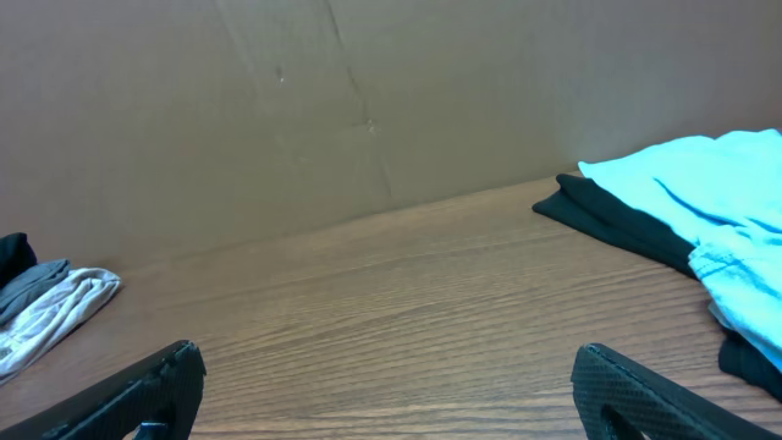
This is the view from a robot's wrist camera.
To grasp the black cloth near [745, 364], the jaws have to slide right.
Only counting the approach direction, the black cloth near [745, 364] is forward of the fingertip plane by 12.2 centimetres.
